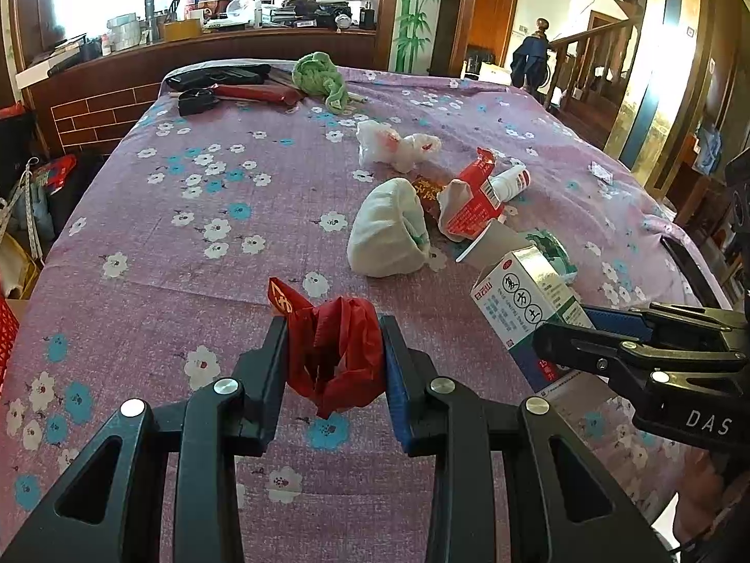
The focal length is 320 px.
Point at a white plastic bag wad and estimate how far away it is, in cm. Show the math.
Location: (389, 236)
Edge pixels: (375, 187), (393, 274)
Apparent size = √((393 - 375)² + (274 - 187)²) = 89 px
True size ≈ 5.8 cm
Depth = focal length · true size / apparent size = 320 · 5.8 / 89 = 20.9 cm
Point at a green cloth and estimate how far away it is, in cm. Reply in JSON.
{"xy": [315, 72], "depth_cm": 47.2}
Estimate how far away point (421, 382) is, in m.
0.080
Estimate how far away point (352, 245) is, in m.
0.210
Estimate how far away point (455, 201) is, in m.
0.231
